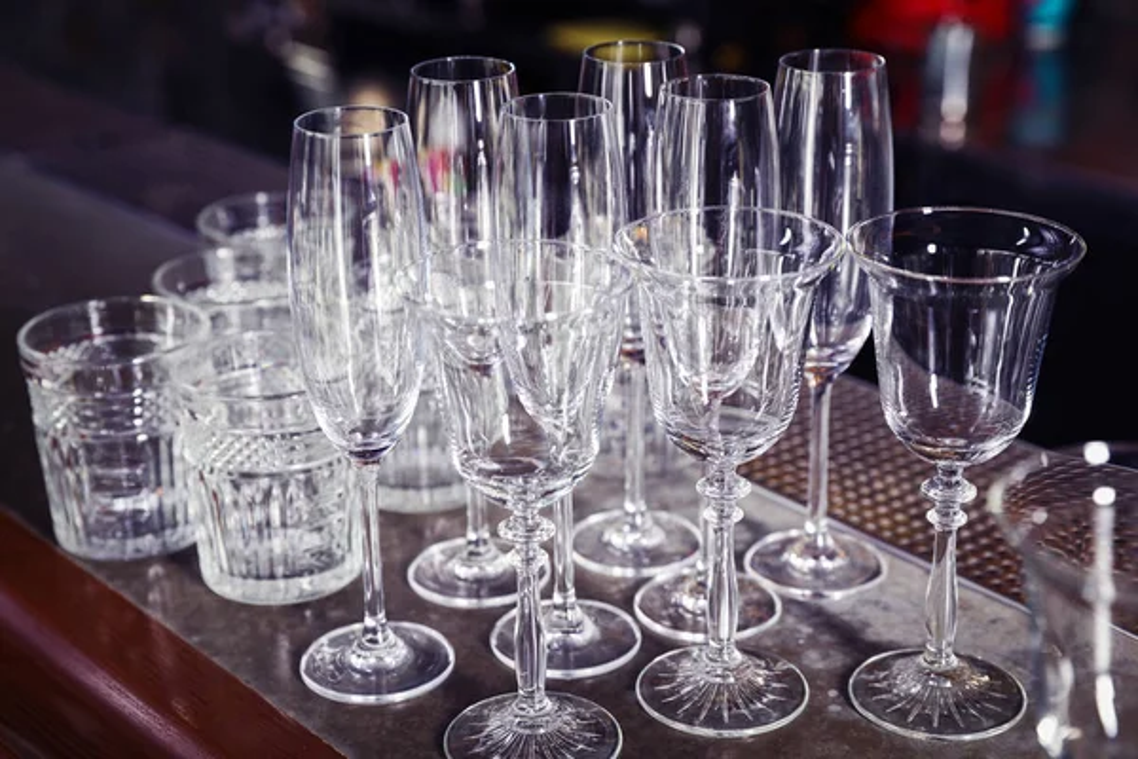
[INFO] approx. length of the glass stem at column 528, row 606 (mm): 72
[INFO] camera-to-short tumbler at column 264, row 475 distance (mm): 1009
[INFO] longest extent of the glass rim at column 968, row 211 (mm): 82
[INFO] the drinking glass at column 357, row 363 actual length (mm): 209
[INFO] the short tumbler at column 264, row 475 estimated length (mm): 106
[INFO] the glass base at column 937, row 697 length estimate (mm): 62
